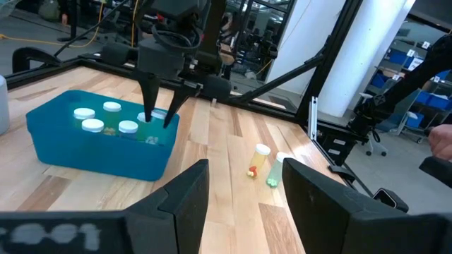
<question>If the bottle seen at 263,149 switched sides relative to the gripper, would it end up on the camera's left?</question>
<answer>Yes</answer>
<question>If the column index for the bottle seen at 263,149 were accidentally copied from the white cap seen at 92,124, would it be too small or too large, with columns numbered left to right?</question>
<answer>Too small</answer>
